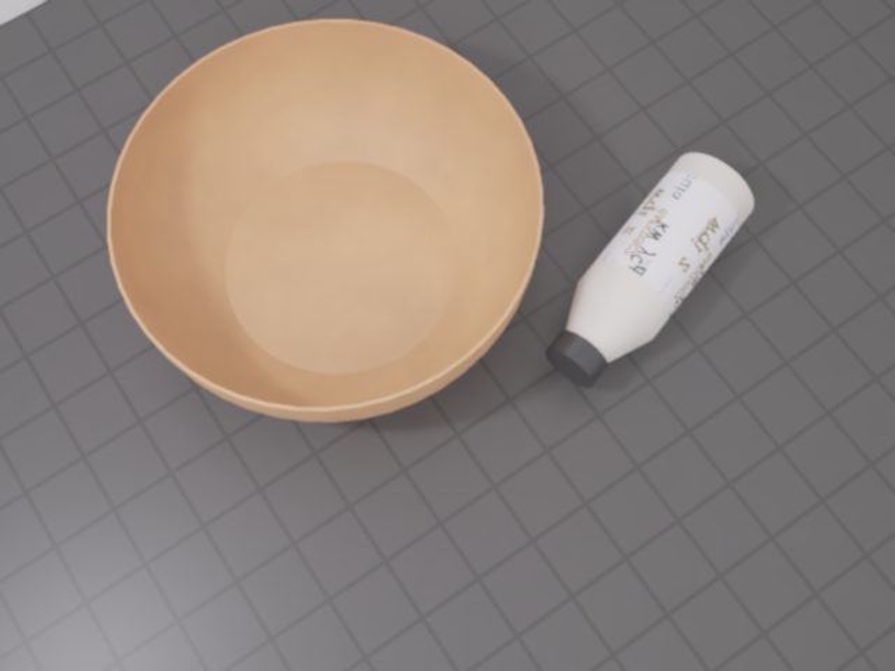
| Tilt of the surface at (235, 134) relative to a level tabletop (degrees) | 53 |
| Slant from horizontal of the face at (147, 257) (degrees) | 65 |
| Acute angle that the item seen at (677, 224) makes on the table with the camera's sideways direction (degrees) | 51 |
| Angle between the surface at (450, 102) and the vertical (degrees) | 22 |
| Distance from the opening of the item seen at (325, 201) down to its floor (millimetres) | 74 |
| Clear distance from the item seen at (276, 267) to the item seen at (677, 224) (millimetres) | 27 |
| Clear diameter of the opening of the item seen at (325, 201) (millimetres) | 207 |
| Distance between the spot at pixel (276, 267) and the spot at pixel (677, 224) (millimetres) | 216 |
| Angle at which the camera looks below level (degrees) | 70 |
